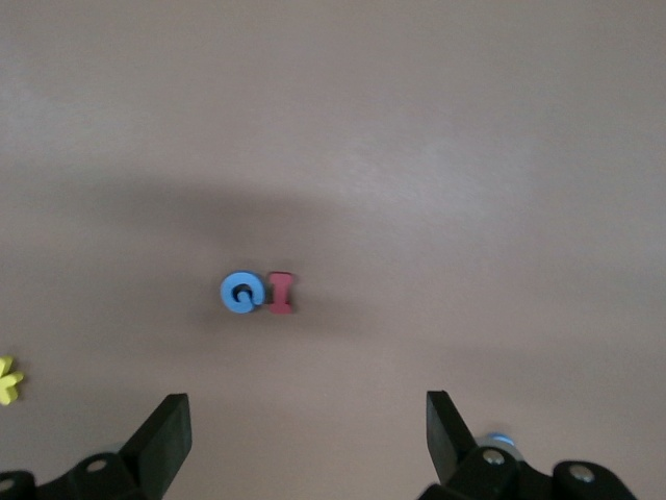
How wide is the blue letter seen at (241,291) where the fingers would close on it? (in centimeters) ~3.3 cm
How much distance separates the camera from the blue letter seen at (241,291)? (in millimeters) ~306 mm
